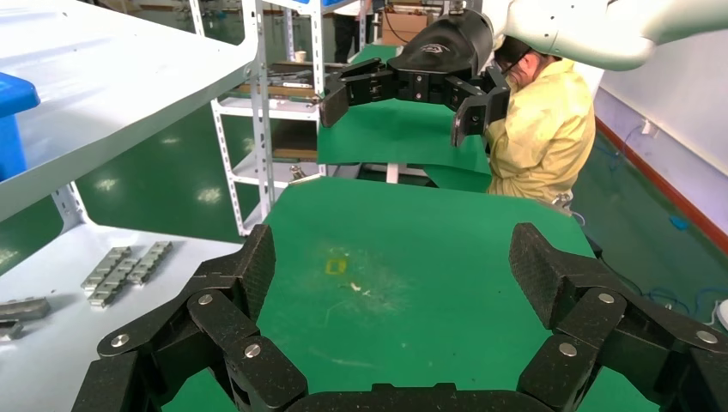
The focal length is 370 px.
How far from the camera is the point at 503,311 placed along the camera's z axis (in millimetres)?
500

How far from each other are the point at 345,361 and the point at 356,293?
0.344 feet

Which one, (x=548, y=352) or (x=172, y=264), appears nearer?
(x=548, y=352)

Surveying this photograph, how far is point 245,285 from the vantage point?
0.123 m

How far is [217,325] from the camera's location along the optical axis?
0.097 metres

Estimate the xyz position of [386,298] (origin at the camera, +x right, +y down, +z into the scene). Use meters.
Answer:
(0.030, 0.119, 0.507)

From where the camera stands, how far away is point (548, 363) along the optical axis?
0.081 meters

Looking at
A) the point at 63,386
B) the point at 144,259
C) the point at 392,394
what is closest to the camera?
the point at 392,394

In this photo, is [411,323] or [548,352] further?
[411,323]

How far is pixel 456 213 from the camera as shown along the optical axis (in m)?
0.674

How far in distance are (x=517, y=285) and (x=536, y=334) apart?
8.2 cm

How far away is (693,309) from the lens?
5.390 ft

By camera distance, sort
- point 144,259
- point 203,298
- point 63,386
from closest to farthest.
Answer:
point 203,298, point 63,386, point 144,259

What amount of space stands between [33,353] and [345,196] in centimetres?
50.3

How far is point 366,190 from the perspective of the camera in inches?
28.35

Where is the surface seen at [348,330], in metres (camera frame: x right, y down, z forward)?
(-0.020, 0.149, 0.462)

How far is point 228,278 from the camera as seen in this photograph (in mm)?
120

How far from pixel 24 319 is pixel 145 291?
15.1 centimetres

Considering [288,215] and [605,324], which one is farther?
[288,215]

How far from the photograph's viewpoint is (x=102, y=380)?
3.18 inches

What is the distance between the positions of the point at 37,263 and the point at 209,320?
739 mm

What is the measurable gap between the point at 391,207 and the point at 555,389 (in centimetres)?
60.7

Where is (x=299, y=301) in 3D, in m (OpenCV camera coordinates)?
(-0.087, 0.121, 0.494)
